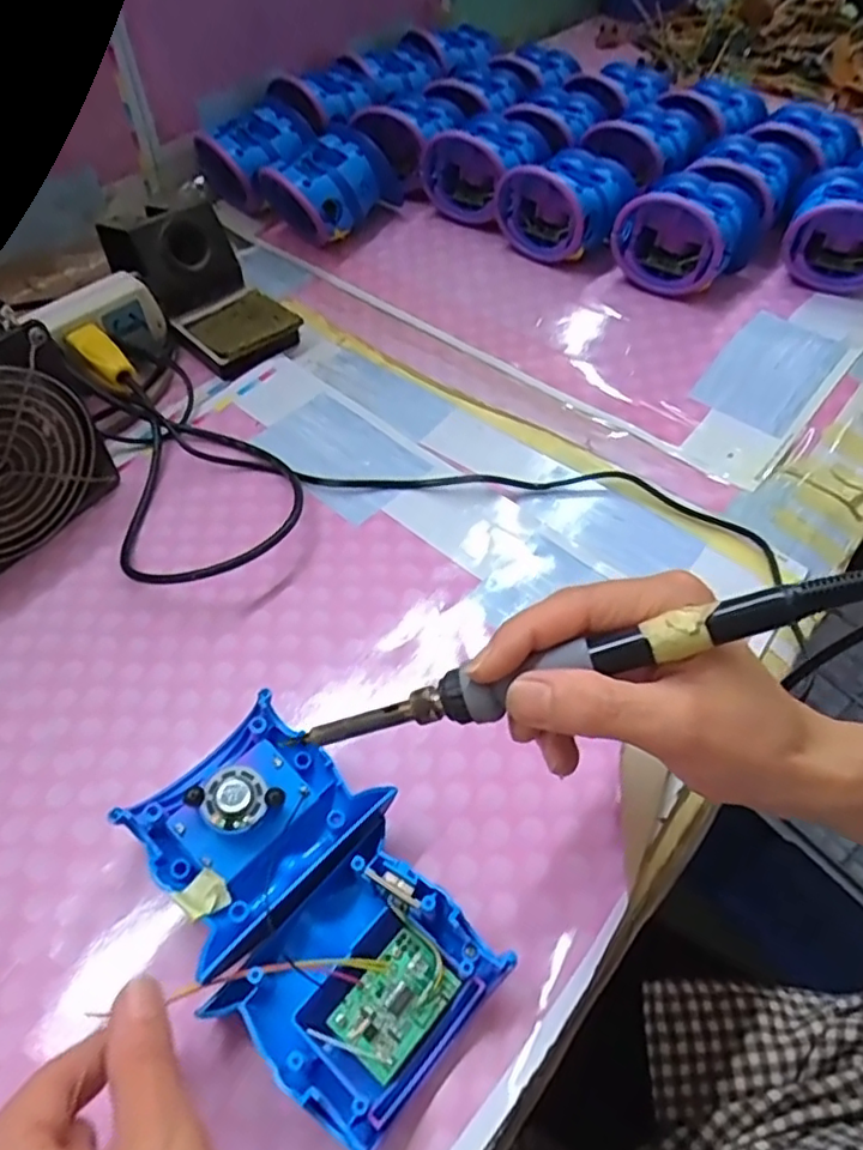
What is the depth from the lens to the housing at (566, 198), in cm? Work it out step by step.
Opposite edges: (496, 190), (638, 190)
Actual size across the line of sight ≈ 11.3 cm
Size in the image = 638 − 496 = 142 px
Focal length ≈ 720 px
Distance from the camera = focal length × actual size / size in the image = 720 × 11.3 / 142 = 57.3 cm
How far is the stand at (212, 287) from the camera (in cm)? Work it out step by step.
Opposite edges: (129, 210), (253, 367)
Actual size across the line of sight ≈ 14.8 cm
Size in the image = √((253 − 129)² + (367 − 210)²) = 200 px
Distance from the camera = focal length × actual size / size in the image = 720 × 14.8 / 200 = 53.3 cm
